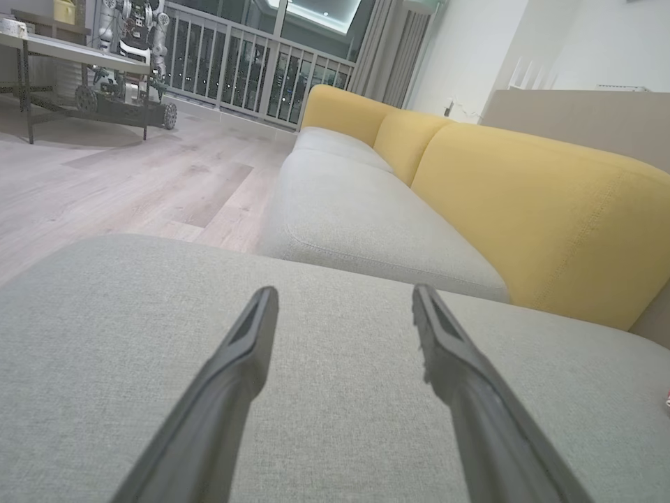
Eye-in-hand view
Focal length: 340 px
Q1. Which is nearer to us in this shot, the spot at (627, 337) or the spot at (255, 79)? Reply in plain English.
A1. Weighing the spot at (627, 337) against the spot at (255, 79) for camera distance, the nearer is the spot at (627, 337).

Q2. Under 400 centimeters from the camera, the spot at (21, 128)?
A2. yes

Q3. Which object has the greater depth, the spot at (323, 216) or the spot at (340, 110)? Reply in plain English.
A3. Measured from the camera, the farther of the spot at (323, 216) and the spot at (340, 110) is the spot at (340, 110).

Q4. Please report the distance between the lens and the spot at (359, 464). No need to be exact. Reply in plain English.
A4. The spot at (359, 464) has a depth from the camera of 23 centimeters.

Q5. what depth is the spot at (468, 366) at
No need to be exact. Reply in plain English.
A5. The distance from the camera to the spot at (468, 366) is 7 centimeters.

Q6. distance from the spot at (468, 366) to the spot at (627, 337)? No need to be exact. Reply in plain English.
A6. Straight-line distance, the spot at (468, 366) to the spot at (627, 337): 78 centimeters.

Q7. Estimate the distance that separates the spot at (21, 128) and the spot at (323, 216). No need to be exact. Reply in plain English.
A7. The straight-line distance between the spot at (21, 128) and the spot at (323, 216) is 207 centimeters.

